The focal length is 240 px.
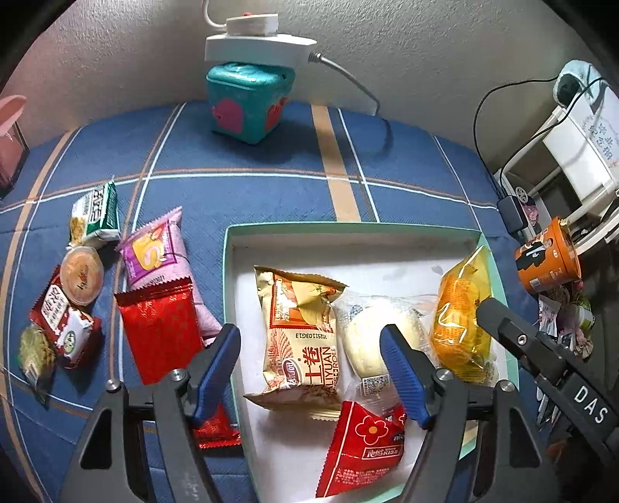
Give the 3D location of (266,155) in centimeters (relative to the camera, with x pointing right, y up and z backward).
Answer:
(-4.6, 12.0, -23.8)

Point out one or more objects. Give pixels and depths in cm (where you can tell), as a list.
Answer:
- green-and-white packet (97, 217)
- clear-wrapped bun (371, 341)
- pink packet (159, 255): 13.8 cm
- beige egg-roll packet (300, 337): 13.5 cm
- round jelly cup (81, 277)
- red foil packet (159, 329): 12.0 cm

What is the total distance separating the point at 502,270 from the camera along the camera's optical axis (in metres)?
0.272

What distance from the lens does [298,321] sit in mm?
139

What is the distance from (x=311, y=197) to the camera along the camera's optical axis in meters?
0.228

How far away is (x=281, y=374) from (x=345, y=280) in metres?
0.102

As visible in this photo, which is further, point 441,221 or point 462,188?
point 462,188

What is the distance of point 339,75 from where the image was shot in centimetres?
26.2

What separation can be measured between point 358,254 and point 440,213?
153 mm

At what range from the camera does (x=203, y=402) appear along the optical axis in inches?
2.48

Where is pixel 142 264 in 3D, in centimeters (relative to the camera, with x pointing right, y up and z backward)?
(-11.4, 0.1, -13.4)

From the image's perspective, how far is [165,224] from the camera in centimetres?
15.0

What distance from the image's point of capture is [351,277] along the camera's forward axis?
0.203m

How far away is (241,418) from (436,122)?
0.514m

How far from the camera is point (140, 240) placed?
0.467ft

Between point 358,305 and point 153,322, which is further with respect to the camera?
point 358,305

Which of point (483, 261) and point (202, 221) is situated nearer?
point (483, 261)

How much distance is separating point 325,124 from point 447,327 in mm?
288
